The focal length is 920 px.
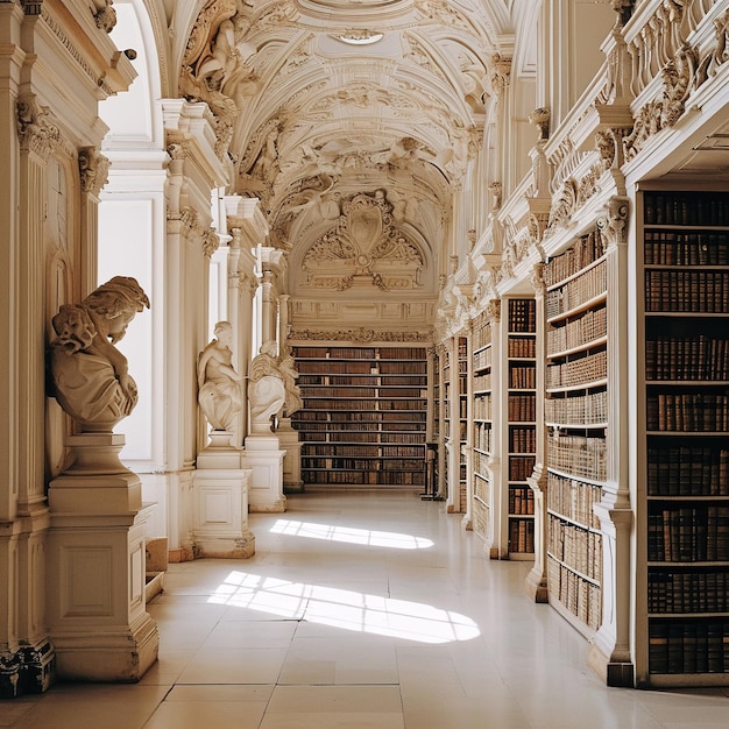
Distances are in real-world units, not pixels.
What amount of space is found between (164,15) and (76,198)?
16.3ft

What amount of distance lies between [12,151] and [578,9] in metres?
5.10

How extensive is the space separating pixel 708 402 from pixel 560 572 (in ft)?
8.19

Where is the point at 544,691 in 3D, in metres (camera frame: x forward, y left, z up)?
(5.47, -1.08, -1.95)

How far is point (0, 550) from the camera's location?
5.11m

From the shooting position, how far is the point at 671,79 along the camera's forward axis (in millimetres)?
4777

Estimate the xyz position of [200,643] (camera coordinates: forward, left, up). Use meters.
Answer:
(6.58, 1.18, -2.01)

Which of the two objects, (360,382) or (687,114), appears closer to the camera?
(687,114)

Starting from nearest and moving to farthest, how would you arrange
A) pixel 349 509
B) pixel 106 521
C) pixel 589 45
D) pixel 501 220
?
1. pixel 106 521
2. pixel 589 45
3. pixel 501 220
4. pixel 349 509

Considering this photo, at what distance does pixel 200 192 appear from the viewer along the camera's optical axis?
36.1 ft

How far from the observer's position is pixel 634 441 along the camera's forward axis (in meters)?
5.67

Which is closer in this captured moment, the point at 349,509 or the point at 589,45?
the point at 589,45

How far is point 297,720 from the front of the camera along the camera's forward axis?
4.91 m

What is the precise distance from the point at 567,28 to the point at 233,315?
814 centimetres

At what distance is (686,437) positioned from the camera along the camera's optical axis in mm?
5883

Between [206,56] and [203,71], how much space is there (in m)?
0.24

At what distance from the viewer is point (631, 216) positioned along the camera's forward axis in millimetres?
5758

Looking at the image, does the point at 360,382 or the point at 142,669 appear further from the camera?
the point at 360,382

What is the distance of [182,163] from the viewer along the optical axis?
10.1 meters

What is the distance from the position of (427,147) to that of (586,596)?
13.2 metres

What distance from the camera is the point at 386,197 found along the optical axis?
2205cm

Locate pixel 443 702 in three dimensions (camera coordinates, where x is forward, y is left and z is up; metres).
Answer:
(5.21, -0.45, -1.93)

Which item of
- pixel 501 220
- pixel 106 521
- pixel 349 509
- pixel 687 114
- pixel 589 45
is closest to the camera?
pixel 687 114
